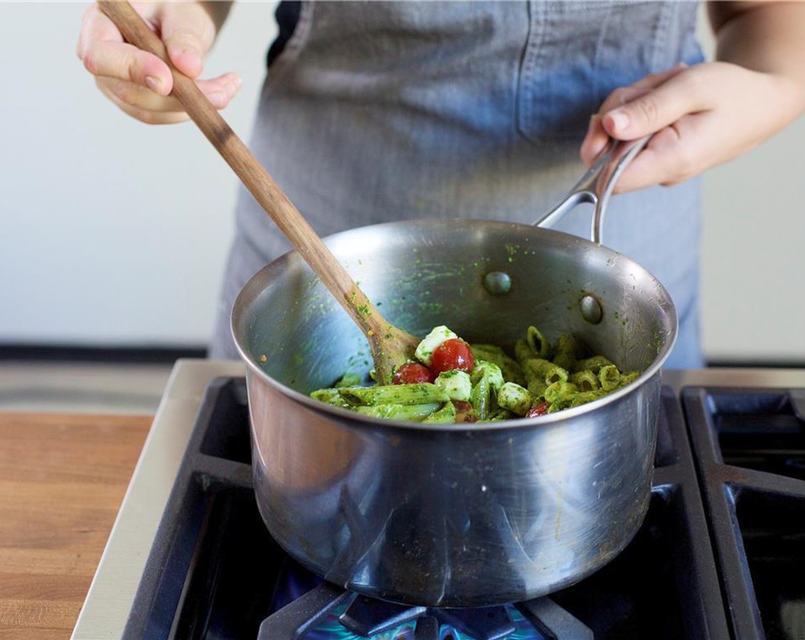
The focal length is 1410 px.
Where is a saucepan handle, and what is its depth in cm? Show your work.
Location: (597, 184)
Edges: (549, 226), (646, 135)
Size in the image = √((646 − 549)² + (226 − 135)²) = 133 px
True size ≈ 7.5 cm
Depth = focal length × true size / size in the image = 1410 × 7.5 / 133 = 79.5 cm
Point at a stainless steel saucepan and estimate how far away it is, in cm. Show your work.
Location: (454, 470)
Edges: (258, 492), (676, 322)
Size in the image = √((676 − 258)² + (492 − 322)²) = 451 px
True size ≈ 20.0 cm
Depth = focal length × true size / size in the image = 1410 × 20.0 / 451 = 62.5 cm
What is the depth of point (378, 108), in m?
0.948
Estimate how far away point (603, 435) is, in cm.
60.1
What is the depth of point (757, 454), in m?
0.763
